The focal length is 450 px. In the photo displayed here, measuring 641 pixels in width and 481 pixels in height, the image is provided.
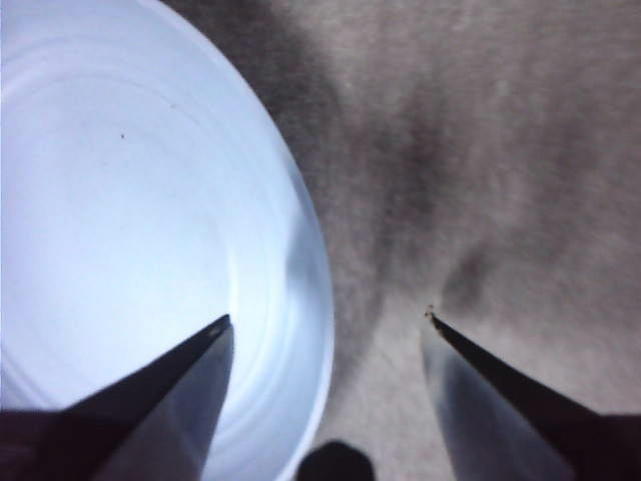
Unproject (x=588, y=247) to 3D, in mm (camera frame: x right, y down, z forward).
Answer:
(73, 2, 128)

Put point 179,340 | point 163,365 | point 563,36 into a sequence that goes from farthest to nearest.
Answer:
1. point 179,340
2. point 563,36
3. point 163,365

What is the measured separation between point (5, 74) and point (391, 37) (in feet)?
0.46

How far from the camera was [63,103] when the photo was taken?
0.16 m

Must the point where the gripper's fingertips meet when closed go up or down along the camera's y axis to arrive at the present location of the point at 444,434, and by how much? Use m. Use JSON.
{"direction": "down", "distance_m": 0.020}

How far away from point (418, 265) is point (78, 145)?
130 millimetres

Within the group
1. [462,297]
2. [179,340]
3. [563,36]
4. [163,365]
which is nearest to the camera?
[163,365]

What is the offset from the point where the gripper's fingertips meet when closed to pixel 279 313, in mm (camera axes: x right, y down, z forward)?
(-18, -4, 32)

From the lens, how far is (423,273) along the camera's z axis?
144mm

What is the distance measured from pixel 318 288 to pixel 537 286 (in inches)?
2.58

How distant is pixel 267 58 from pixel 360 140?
0.04m

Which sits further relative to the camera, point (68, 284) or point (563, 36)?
point (68, 284)

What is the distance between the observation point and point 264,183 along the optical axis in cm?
14.9

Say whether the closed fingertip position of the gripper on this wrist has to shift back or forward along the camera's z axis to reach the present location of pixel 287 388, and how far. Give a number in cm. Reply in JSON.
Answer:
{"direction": "forward", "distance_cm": 2.5}

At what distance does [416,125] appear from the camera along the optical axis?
136 mm

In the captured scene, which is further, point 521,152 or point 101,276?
point 101,276

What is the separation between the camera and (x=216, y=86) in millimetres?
147

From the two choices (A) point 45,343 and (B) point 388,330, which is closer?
(B) point 388,330

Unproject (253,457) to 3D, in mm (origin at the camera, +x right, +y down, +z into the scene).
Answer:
(-24, 71, 148)

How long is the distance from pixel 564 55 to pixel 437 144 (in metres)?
0.04

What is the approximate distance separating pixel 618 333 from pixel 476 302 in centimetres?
3.9

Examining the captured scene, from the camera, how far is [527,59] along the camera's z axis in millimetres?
124

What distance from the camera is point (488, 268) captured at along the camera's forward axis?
13.8 cm

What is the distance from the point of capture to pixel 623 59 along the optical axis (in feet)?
0.38

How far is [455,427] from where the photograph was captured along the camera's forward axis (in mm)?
107

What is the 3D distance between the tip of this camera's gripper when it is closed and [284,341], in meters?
0.03

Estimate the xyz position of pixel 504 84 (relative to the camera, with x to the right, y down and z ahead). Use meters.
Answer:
(0.049, -0.043, 0.127)
